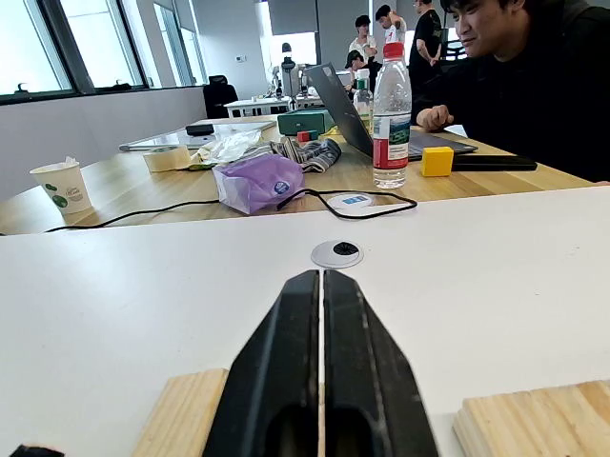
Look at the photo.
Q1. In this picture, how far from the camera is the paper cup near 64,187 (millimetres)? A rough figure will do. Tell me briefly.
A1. It's about 527 mm away.

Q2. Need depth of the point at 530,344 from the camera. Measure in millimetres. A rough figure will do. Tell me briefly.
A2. Close to 206 mm.

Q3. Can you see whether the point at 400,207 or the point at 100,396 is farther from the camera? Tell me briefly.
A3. The point at 400,207 is the more distant one.

